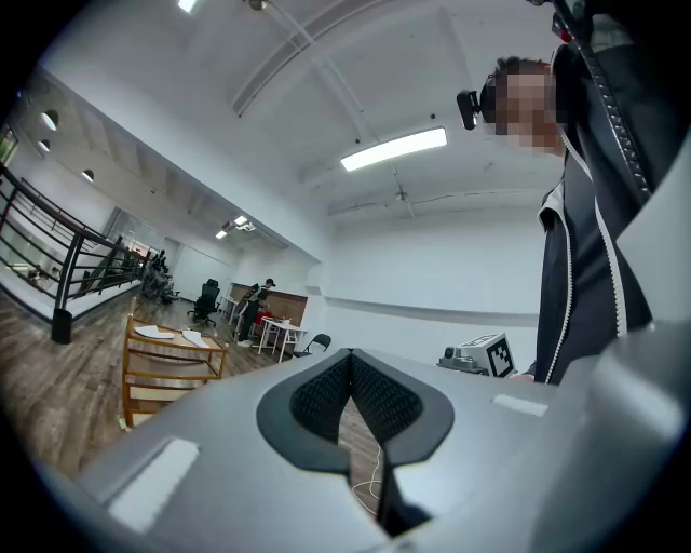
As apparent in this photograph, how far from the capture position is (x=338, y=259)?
3276 mm

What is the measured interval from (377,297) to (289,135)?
2.94 meters

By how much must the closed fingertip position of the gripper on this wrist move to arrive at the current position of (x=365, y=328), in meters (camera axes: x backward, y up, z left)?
(-2.456, -0.904, -0.292)

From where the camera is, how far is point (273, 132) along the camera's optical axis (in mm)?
1981

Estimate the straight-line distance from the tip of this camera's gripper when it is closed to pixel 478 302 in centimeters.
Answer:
245.0

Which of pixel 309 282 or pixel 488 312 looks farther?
pixel 309 282

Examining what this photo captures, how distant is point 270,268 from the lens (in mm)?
4733

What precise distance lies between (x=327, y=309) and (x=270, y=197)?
2.21 meters

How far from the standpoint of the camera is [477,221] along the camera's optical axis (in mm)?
2125

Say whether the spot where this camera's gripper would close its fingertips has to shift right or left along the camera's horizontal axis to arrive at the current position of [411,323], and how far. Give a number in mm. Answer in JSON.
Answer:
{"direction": "right", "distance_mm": 945}

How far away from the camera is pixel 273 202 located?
7.636 ft

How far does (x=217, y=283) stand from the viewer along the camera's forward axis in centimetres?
390.1

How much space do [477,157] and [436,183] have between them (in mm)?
732

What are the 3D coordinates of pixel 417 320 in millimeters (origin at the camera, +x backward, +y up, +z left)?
(-2215, -728, -1024)

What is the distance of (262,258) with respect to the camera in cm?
522.2

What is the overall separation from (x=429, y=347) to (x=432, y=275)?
102.5 centimetres

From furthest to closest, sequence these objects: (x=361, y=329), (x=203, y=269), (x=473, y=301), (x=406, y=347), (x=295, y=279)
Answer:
(x=203, y=269) → (x=295, y=279) → (x=361, y=329) → (x=406, y=347) → (x=473, y=301)

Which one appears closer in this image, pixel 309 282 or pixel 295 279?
pixel 309 282

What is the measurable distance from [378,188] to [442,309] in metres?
2.18

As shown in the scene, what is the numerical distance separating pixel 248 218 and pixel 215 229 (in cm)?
493.9

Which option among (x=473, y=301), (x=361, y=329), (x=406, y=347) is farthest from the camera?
(x=361, y=329)

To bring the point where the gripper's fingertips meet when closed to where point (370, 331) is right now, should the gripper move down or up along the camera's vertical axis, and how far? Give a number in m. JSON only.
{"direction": "down", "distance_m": 0.921}

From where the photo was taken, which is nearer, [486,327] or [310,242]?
[486,327]

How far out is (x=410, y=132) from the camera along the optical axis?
1.57m

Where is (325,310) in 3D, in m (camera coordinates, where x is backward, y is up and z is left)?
(-3.077, -0.775, 0.417)

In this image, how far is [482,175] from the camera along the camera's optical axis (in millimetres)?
1780

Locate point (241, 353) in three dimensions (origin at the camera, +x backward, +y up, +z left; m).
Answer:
(-2.505, -1.540, 1.951)
